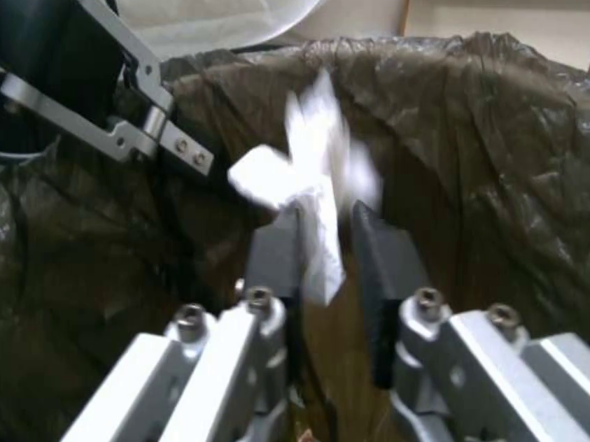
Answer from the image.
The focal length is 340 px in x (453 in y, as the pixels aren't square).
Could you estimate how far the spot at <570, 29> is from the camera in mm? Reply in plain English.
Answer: Somewhere near 474 millimetres.
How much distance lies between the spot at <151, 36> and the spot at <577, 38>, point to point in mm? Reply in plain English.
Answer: Best guess: 603 millimetres.
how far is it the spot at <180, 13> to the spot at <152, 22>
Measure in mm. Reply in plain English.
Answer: Around 40 millimetres.
